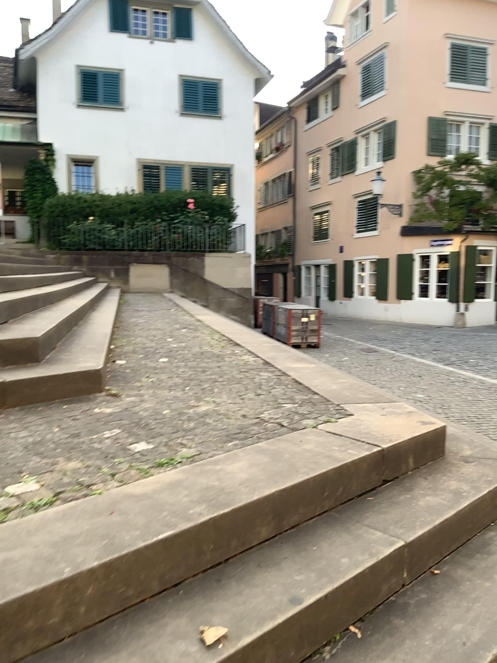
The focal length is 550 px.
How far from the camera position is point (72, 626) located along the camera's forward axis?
4.14 feet

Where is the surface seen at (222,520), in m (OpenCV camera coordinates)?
(-0.07, 0.55, 1.56)

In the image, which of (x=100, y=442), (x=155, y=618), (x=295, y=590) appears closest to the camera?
(x=155, y=618)

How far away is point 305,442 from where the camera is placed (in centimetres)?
212

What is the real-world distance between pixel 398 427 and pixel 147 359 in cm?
198

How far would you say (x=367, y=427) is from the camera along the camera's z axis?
7.68 ft

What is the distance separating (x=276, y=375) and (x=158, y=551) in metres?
2.04

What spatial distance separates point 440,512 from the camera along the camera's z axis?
73.1 inches

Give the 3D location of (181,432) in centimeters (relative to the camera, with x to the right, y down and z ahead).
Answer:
(-27, 45, 230)

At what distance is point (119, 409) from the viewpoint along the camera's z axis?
2609 mm

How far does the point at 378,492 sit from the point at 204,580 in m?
0.85

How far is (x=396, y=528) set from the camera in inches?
69.1

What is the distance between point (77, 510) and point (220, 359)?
2.40 m

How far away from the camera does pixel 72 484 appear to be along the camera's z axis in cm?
172

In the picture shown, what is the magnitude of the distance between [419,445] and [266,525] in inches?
35.4

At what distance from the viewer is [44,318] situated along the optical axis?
11.0 feet

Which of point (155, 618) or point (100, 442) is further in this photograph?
point (100, 442)

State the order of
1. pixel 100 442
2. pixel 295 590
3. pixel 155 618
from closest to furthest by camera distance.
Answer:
pixel 155 618 → pixel 295 590 → pixel 100 442

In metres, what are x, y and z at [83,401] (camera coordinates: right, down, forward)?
(-0.81, 0.38, 2.71)

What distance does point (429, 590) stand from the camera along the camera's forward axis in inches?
66.0

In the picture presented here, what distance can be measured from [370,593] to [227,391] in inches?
59.9
